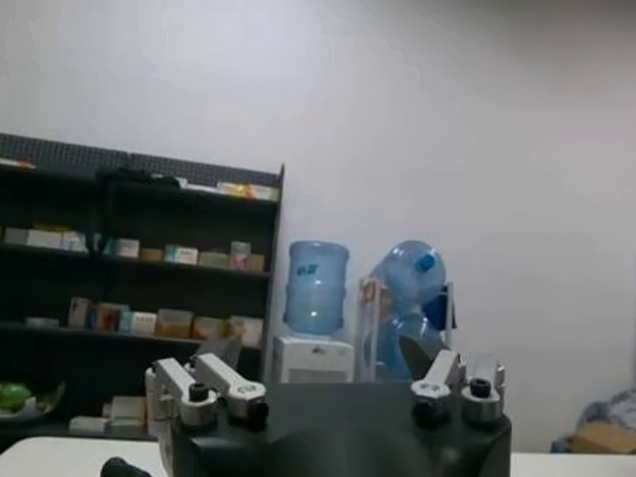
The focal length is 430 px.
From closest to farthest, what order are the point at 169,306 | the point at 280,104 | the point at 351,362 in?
the point at 351,362
the point at 169,306
the point at 280,104

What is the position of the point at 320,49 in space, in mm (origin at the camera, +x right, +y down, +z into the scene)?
(12, -1016, 2303)

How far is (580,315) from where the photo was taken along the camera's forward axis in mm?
2381

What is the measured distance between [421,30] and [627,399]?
2280mm

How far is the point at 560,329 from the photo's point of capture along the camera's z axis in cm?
234.5

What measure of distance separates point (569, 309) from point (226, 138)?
207.3 centimetres

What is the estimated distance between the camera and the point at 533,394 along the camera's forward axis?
2263mm

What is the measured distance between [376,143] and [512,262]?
0.987 meters

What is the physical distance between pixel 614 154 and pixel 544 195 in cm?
55.6

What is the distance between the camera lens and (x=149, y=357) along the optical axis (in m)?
1.886

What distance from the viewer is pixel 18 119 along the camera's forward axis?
196.9 cm

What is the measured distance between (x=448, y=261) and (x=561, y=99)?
1.230m

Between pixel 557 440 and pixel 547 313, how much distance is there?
25.70 inches

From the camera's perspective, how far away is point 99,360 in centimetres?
184.1

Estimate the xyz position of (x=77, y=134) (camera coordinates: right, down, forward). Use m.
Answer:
(-1.164, -0.502, 2.011)

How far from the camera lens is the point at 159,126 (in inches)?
82.31

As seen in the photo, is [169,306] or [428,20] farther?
[428,20]

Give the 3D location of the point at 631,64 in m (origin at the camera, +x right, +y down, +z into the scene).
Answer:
(1.938, -1.076, 2.674)

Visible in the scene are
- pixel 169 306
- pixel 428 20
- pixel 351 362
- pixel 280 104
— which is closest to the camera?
pixel 351 362

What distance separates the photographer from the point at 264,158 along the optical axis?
2166 millimetres

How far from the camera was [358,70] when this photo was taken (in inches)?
91.61

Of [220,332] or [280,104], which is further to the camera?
[280,104]

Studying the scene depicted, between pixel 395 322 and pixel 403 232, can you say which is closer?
pixel 395 322
